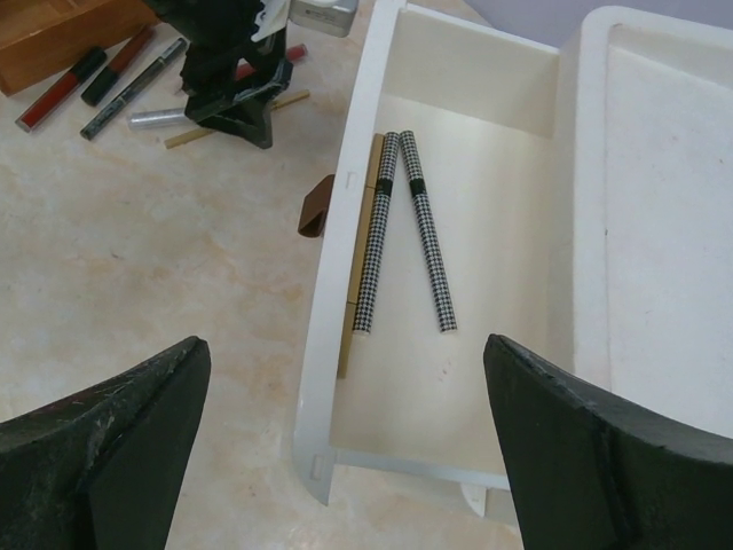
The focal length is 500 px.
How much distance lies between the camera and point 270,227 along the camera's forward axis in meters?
0.452

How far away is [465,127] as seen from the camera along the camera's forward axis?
336mm

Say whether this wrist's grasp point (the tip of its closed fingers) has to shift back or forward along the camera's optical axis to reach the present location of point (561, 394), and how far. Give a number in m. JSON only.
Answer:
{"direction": "back", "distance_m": 0.051}

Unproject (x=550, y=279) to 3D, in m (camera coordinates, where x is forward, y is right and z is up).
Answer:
(0.226, 0.084, -0.002)

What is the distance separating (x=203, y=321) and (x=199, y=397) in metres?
0.284

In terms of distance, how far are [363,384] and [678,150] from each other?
0.209m

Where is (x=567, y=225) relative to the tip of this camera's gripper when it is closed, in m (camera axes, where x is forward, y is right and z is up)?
(0.075, 0.097, 0.044)

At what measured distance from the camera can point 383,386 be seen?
10.31 inches

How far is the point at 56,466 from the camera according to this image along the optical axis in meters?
0.071

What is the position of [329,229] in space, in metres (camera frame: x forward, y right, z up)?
(0.215, -0.016, 0.020)

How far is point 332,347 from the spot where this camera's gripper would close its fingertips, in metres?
0.050

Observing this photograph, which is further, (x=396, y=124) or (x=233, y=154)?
(x=233, y=154)

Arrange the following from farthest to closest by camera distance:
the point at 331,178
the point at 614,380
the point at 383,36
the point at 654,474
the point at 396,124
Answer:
the point at 396,124 > the point at 383,36 > the point at 331,178 > the point at 614,380 > the point at 654,474

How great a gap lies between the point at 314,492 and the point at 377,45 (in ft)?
0.705

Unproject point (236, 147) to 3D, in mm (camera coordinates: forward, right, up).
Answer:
(470, -124, 121)

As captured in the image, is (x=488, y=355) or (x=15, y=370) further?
(x=15, y=370)

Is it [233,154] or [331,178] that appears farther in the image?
[233,154]

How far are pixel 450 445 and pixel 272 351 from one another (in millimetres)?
200

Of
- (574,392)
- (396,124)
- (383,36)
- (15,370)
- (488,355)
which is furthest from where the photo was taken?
(15,370)

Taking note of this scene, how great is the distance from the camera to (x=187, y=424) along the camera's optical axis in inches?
5.01

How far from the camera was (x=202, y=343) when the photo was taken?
141 mm

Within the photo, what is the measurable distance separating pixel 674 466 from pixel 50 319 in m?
0.426

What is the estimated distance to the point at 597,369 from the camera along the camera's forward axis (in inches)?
7.74

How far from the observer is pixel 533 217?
321mm

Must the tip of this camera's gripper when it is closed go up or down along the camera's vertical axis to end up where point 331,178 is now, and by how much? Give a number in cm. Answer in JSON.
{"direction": "up", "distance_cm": 6.8}

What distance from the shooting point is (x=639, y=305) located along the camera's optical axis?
8.82 inches

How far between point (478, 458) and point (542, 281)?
0.376ft
